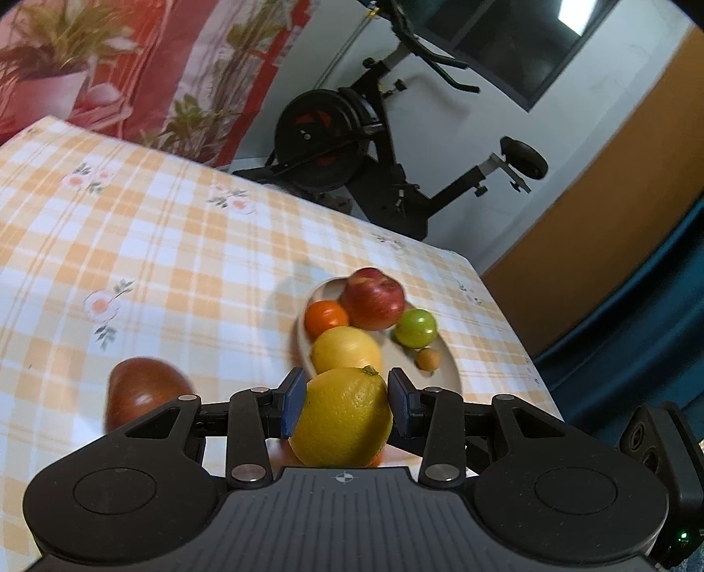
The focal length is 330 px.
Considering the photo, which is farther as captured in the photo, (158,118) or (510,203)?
(510,203)

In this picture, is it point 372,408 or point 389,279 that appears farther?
point 389,279

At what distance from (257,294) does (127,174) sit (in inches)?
8.89

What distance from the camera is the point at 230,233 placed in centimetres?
34.5

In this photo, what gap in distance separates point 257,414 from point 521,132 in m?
1.521

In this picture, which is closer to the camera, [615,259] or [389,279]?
[389,279]

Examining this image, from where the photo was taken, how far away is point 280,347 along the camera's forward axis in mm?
283

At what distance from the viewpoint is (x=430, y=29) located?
3.994ft

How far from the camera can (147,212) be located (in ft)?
0.957

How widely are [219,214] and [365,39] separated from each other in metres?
1.530

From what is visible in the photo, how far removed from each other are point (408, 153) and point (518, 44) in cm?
84.6

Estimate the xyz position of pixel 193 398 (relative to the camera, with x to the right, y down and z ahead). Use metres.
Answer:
(-0.047, 0.032, 0.092)

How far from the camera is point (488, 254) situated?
1.388m

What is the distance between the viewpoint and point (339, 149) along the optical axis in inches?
50.11

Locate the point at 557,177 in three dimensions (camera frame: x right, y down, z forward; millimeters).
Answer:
(921, -519, 1132)

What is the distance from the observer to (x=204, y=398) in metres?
0.213

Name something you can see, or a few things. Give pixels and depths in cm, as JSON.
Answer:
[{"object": "table", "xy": [185, 247], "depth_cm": 29.4}, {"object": "lemon", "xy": [343, 418], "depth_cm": 13.4}, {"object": "exercise bike", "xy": [374, 145], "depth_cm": 126.1}]

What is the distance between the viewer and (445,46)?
4.005 ft
